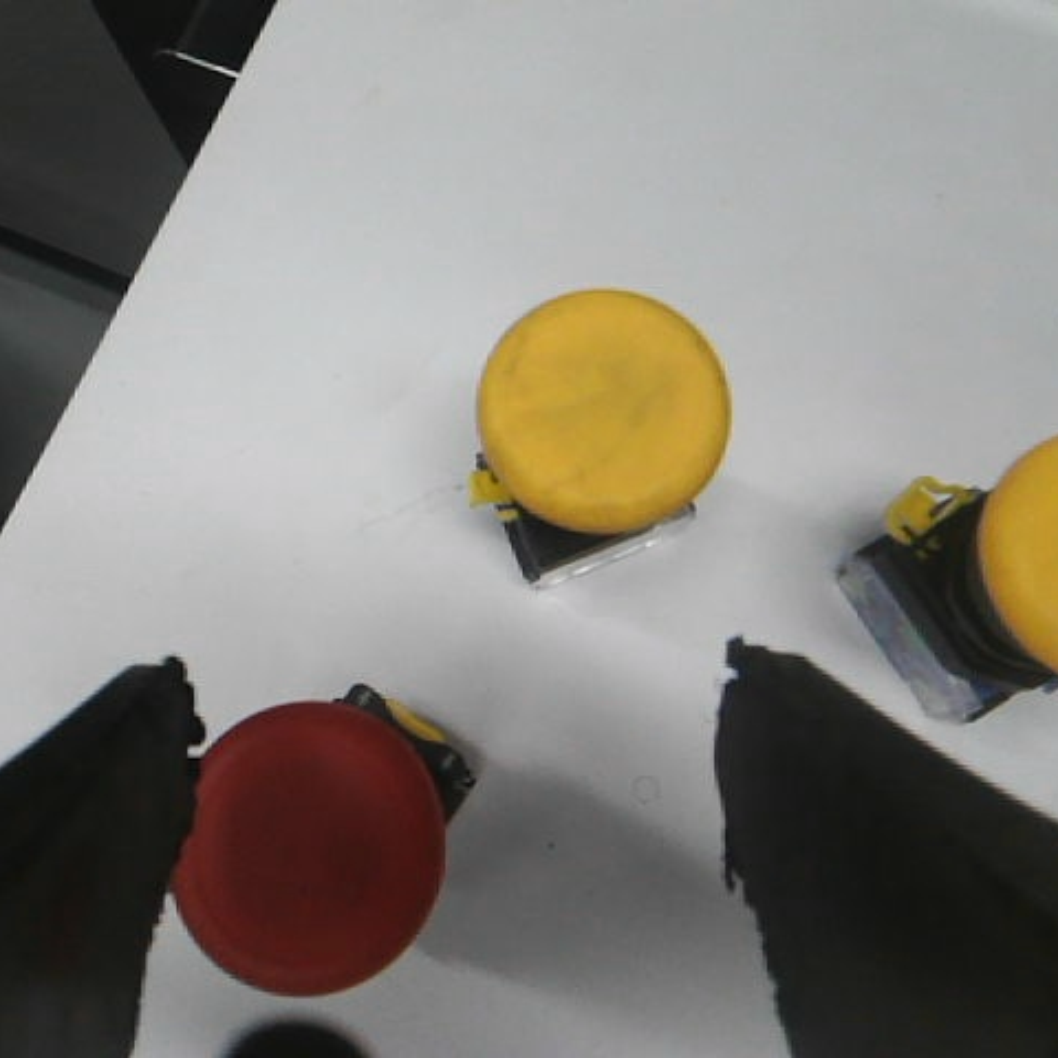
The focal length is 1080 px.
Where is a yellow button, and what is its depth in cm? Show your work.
Position in the image: (600, 402)
Edges: (479, 412), (728, 412)
Span in pixels = 728 − 479 = 249 px
Real span ≈ 4.0 cm
Depth = focal length × real span ÷ span in pixels = 1080 × 4.0 ÷ 249 = 17.3 cm
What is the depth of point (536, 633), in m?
0.231
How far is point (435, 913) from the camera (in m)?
0.216
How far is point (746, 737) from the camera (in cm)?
10.6
